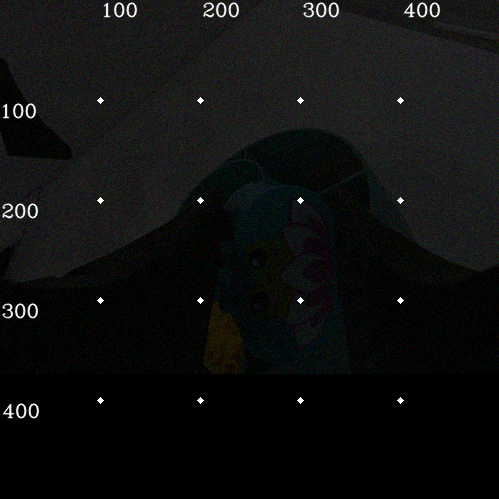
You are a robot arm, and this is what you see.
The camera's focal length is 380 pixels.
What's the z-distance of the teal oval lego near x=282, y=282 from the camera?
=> 12.9 centimeters
